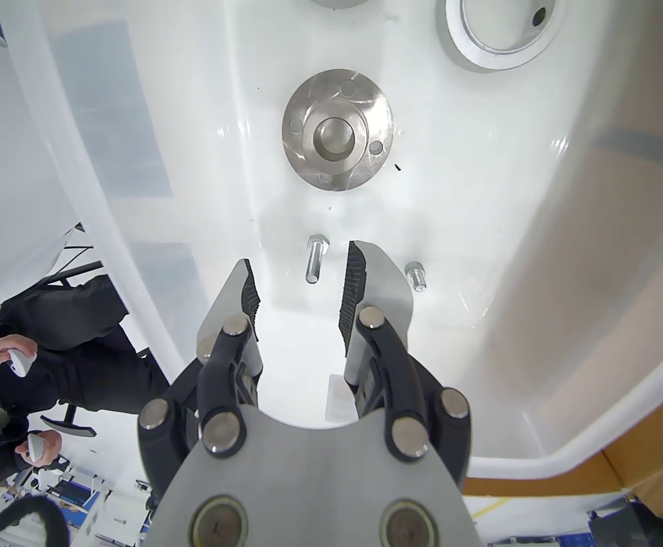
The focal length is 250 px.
| closest between the silver hex bolt at (316, 258) and the round steel flange at (335, 129) | the round steel flange |
| sensor-to-point at (256, 136) distance | 13.7 cm |
| further back: the point at (68, 493) or the point at (156, 13) | the point at (68, 493) |
| the point at (507, 354) depth value | 16.5 cm |
| the point at (79, 482) camera range | 366.8 cm |
| nearer of the point at (284, 278) and the point at (482, 94) | the point at (482, 94) |
